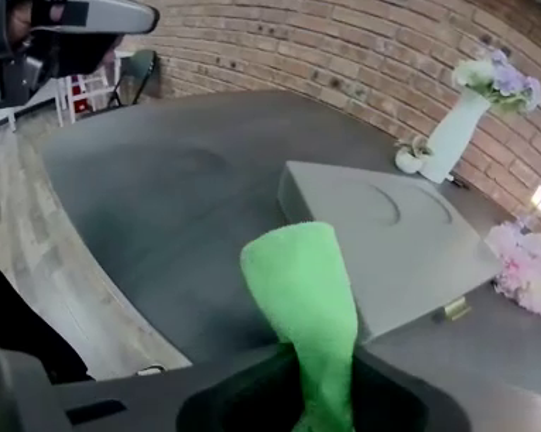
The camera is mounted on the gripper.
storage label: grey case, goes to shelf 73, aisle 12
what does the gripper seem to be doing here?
wiping things down with a green cloth
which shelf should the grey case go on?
shelf 73
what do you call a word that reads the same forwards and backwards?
it's called a palindrome, like "level".
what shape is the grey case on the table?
flat and rectangular
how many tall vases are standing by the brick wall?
just one
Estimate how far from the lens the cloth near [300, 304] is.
Close to 9.5 cm.
